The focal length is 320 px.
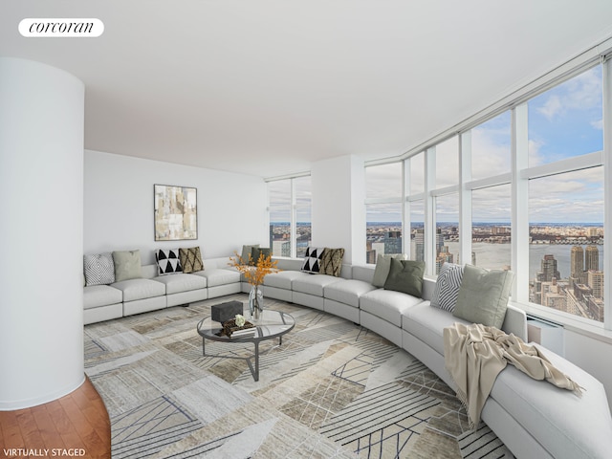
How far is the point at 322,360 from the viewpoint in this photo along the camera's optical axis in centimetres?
327

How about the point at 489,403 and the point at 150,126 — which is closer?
the point at 489,403

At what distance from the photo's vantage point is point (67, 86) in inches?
106

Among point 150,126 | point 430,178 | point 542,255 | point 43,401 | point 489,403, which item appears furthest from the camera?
point 430,178

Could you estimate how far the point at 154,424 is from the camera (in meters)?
2.25

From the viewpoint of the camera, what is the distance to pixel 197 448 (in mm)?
1983

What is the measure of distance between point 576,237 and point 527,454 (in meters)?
1.84

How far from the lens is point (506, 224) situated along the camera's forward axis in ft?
11.0

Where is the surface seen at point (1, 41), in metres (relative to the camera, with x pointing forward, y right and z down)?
(2.24, -2.12, -1.31)

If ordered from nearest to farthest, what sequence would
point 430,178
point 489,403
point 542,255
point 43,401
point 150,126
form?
point 489,403, point 43,401, point 542,255, point 150,126, point 430,178

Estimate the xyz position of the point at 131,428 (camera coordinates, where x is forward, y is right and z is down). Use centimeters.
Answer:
(220, -120, 137)

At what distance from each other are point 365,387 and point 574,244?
83.7 inches

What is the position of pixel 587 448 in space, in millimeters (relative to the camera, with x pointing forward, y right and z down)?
(1421, 1244, 969)

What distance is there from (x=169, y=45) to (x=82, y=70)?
3.13ft

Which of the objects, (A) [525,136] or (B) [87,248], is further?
(B) [87,248]

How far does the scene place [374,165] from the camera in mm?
6109

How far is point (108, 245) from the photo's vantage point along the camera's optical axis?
5438 millimetres

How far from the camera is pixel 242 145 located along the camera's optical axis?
5.02m

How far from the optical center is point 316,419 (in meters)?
2.28

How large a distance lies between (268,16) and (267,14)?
19mm

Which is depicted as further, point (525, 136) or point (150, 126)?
point (150, 126)

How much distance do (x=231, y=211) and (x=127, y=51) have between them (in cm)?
513

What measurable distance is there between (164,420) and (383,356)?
83.5 inches
